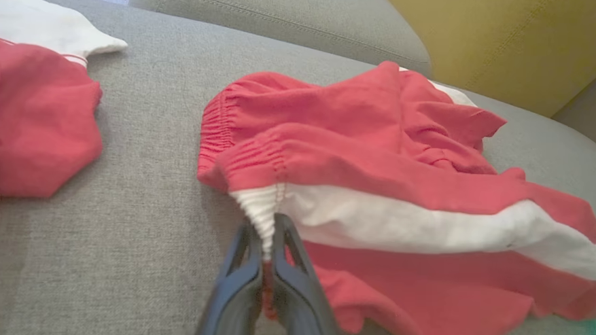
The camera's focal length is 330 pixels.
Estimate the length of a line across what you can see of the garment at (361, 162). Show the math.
Real span: about 20.0 cm
Opposite edges: (270, 72), (521, 321)
Span in pixels = sqrt((521 - 270)^2 + (321 - 72)^2) = 354 px
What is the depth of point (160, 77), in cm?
23.6
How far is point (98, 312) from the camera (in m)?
0.13
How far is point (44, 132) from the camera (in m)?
0.15
